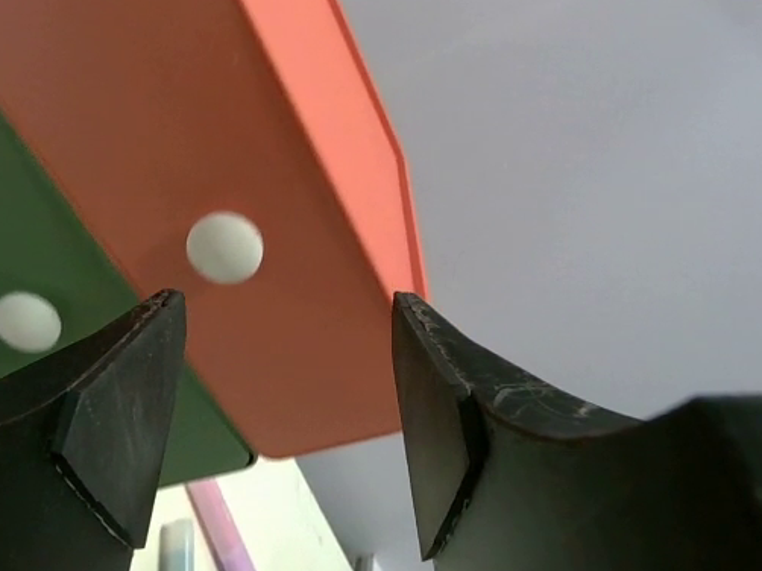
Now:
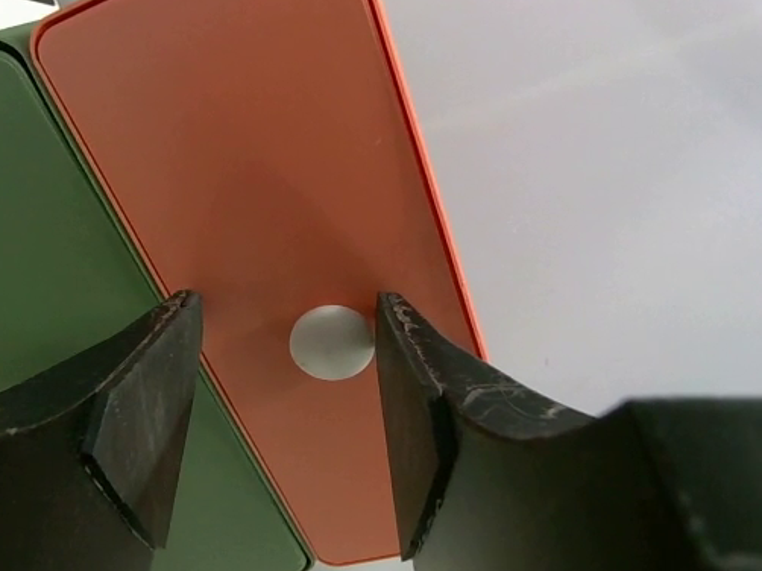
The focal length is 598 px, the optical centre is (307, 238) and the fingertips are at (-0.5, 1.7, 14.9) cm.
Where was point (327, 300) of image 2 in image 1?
[215, 208]
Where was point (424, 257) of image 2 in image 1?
[295, 165]
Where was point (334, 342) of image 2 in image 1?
[223, 246]
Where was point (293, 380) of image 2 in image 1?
[196, 286]
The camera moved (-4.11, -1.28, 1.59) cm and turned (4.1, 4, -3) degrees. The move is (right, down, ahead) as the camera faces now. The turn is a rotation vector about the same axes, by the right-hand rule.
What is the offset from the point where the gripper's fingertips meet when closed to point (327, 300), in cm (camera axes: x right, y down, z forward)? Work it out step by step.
Same point in image 1: (215, 208)
Lens distortion: small
Corrected for the turn = (215, 208) rotated by (-4.1, -4, 3) degrees = (172, 245)
Shift in x = 172 - 327 = -155 px
Pixels from centre = 172 - 307 = -135 px
Depth = (focal length · move right - pixels from centre · move ahead) / shift = (598 · (-4.11) - (-135) · 1.59) / (-155) = (-2457.78 - (-214.65)) / (-155) = -2243.13 / (-155) = 14.5 cm
Right of the camera = (x - centre x) · depth / focal length = (327 - 307) · 14.5 / 598 = 0.5 cm
Down from the camera = (y - centre y) · depth / focal length = (300 - 238) · 14.5 / 598 = 1.5 cm
From the fingertips = (right, down, depth) - fingertips = (0.5, 1.5, 14.5) - (-0.5, 1.7, 14.9) = (1.0, -0.2, -0.4) cm
Between the fingers? yes
